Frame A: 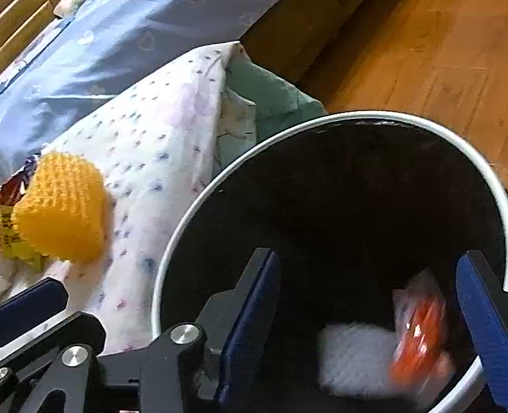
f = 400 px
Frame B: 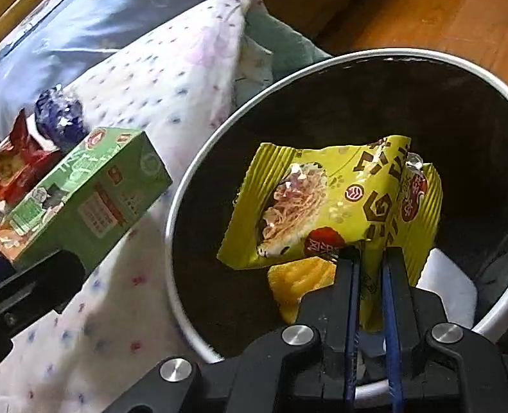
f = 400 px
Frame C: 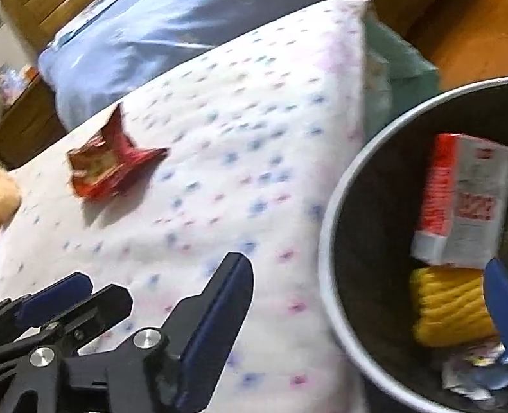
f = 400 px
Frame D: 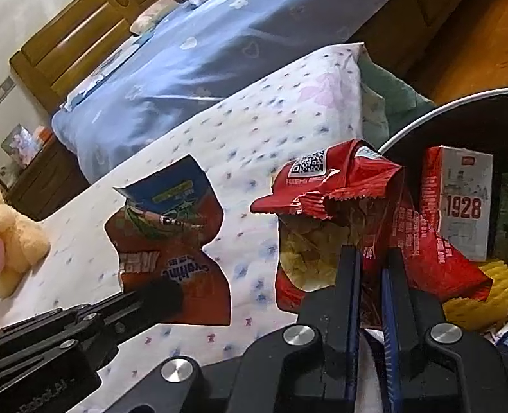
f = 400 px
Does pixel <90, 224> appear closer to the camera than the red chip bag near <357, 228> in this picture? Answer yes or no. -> No.
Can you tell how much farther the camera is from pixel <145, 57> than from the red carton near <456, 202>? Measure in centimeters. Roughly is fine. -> 134
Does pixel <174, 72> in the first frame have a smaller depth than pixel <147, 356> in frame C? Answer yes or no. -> No.
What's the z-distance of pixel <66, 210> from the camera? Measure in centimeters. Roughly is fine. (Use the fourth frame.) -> 71
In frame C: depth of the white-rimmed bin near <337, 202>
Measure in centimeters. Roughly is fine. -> 22
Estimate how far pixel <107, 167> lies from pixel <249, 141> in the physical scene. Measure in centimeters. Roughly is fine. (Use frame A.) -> 14
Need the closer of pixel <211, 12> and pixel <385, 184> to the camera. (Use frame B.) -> pixel <385, 184>
